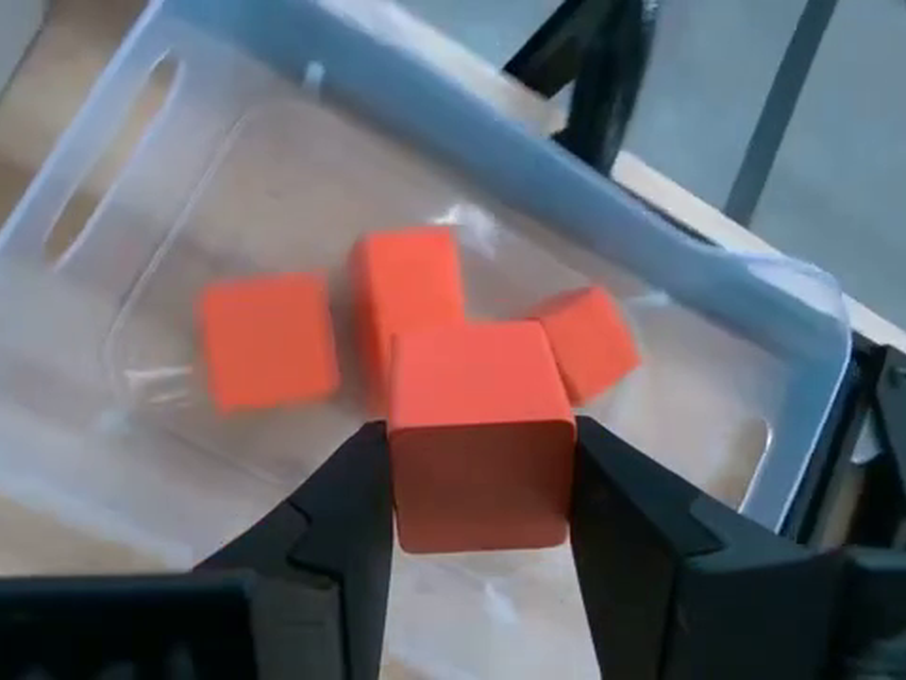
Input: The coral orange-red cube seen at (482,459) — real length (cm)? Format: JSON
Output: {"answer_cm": 4}
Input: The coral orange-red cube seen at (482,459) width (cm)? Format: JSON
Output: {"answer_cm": 3}
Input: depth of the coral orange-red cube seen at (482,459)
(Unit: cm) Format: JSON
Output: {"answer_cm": 10}
